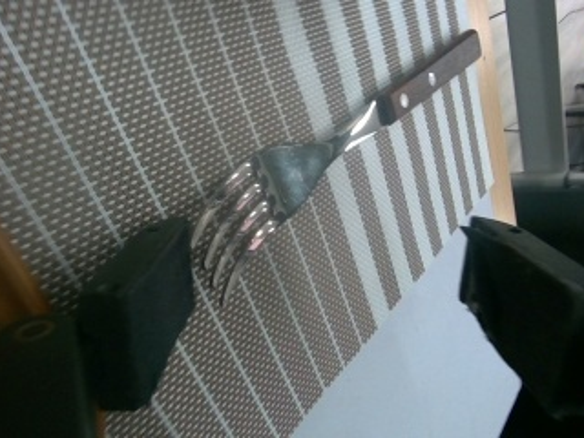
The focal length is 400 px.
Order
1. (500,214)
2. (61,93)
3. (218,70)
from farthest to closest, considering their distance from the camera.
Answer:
(500,214), (218,70), (61,93)

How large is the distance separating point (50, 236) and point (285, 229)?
0.215 feet

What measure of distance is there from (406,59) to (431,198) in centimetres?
6.7

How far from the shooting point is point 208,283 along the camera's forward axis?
0.107 m

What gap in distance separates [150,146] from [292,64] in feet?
0.171

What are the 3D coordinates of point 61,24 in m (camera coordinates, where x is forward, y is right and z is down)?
(0.075, -0.044, -0.037)

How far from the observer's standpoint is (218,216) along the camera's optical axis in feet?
0.349

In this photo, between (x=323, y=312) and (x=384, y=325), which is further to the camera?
(x=384, y=325)

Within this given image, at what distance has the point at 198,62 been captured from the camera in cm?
9.6

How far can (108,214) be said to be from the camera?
0.283 feet

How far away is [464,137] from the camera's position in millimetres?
214

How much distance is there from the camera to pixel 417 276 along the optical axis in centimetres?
19.2

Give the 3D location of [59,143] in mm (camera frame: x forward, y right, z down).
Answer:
(77, -46, -15)

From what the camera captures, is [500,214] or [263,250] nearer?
[263,250]

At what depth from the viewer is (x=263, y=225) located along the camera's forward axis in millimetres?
118

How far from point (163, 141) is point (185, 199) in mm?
15

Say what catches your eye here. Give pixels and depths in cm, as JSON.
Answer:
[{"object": "placemat", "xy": [86, 117], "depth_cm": 8.0}, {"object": "fork", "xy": [307, 183], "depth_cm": 12.6}]

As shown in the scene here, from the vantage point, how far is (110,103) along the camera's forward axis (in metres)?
0.083
